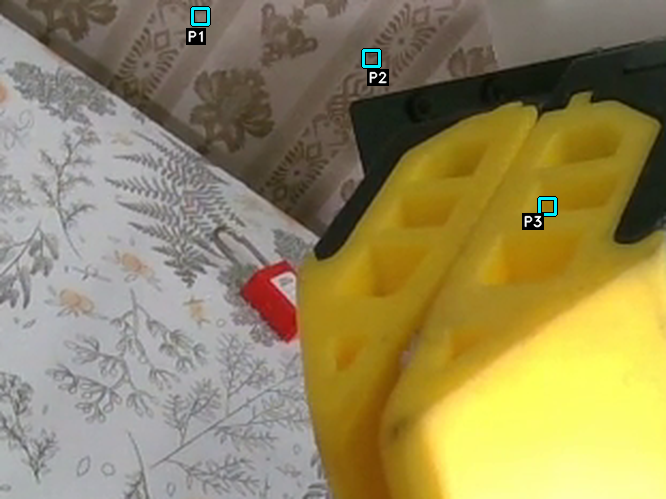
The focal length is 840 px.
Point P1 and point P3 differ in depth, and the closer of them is point P3.
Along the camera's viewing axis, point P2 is 64.3 centimetres out.
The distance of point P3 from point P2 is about 55.7 centimetres.
